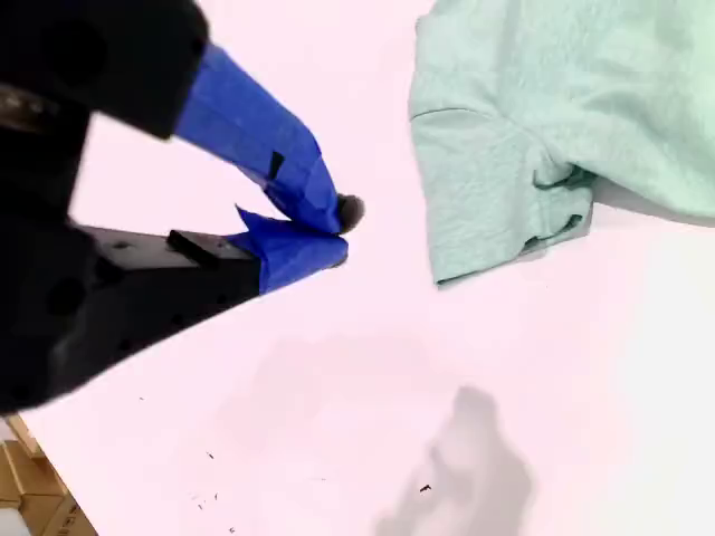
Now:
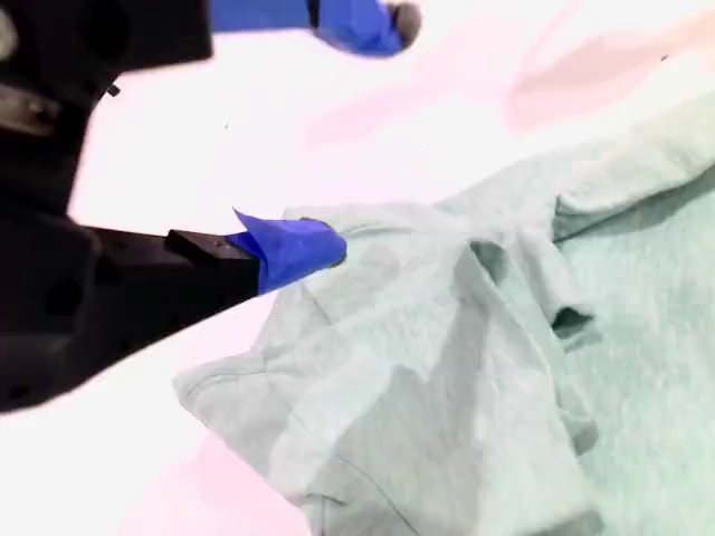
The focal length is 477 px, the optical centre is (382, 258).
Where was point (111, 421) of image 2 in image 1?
[218, 221]
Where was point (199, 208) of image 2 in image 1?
[250, 42]
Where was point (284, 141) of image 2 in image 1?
out of view
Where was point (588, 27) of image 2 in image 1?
out of view
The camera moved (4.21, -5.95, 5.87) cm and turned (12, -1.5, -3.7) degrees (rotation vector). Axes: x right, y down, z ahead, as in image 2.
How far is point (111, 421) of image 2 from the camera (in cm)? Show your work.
In image 1: (218, 221)
Lens distortion: too large to triangulate
Depth by eye: about 25.3 cm
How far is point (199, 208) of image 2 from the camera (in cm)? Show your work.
In image 1: (250, 42)
Lens distortion: too large to triangulate
Depth by eye: about 30.3 cm
